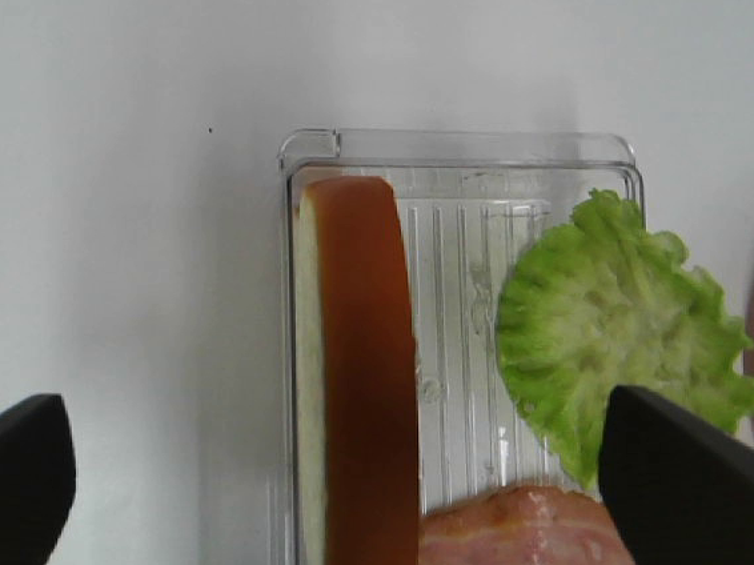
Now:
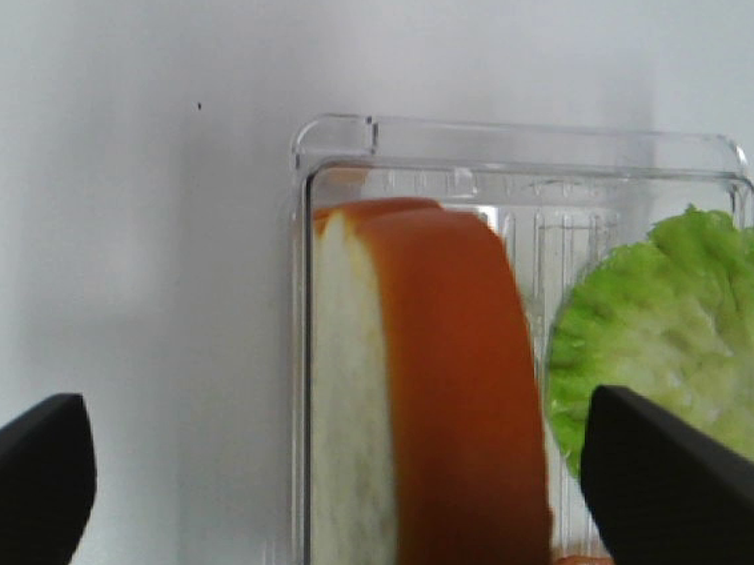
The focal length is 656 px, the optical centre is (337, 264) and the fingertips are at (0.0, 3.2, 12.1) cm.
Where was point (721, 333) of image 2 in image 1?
[621, 287]
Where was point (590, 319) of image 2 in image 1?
[528, 287]
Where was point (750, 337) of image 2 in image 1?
[639, 287]
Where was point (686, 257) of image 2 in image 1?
[595, 231]
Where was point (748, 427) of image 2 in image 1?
[646, 359]
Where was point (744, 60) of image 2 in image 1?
[644, 73]
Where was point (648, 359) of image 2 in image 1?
[575, 317]
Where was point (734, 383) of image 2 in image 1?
[635, 326]
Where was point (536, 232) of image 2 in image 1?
[482, 220]
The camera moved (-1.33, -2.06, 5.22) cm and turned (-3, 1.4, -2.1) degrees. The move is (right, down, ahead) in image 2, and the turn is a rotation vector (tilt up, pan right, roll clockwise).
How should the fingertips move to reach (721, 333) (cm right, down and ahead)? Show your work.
Match in image 1: (621, 287)
Lens distortion: small
Without the rotation = (621, 287) rotated by (3, -1.4, 2.1) degrees = (602, 263)
Parallax in x = 602 - 721 = -119 px
Pixels from centre = 602 - 337 = 265 px
Depth = (focal length × move right - pixels from centre × move ahead) / parallax = (656 × (-1.33) - 265 × 5.22) / (-119) = (-872.48 - 1383.3) / (-119) = -2255.78 / (-119) = 19.0 cm
Right of the camera ≈ 11.0 cm
Down from the camera ≈ 2.0 cm
Offset = (right, down, depth) - fingertips = (11.0, 2.0, 19.0) - (0.0, 3.2, 12.1) = (11.0, -1.2, 6.9) cm
Is that point where the fingertips would close? no
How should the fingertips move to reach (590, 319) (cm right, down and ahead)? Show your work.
Match in image 1: (528, 287)
Lens distortion: small
Without the rotation = (528, 287) rotated by (3, -1.4, 2.1) degrees = (510, 259)
Parallax in x = 510 - 590 = -80 px
Pixels from centre = 510 - 337 = 173 px
Depth = (focal length × move right - pixels from centre × move ahead) / parallax = (656 × (-1.33) - 173 × 5.22) / (-80) = (-872.48 - 903.06) / (-80) = -1775.54 / (-80) = 22.2 cm
Right of the camera = (x - centre x) × depth / focal length = (590 - 337) × 22.2 / 656 = 8.6 cm
Down from the camera = (y - centre y) × depth / focal length = (319 - 264) × 22.2 / 656 = 1.9 cm
Offset = (right, down, depth) - fingertips = (8.6, 1.9, 22.2) - (0.0, 3.2, 12.1) = (8.6, -1.3, 10.1) cm
Is that point where the fingertips would close? no
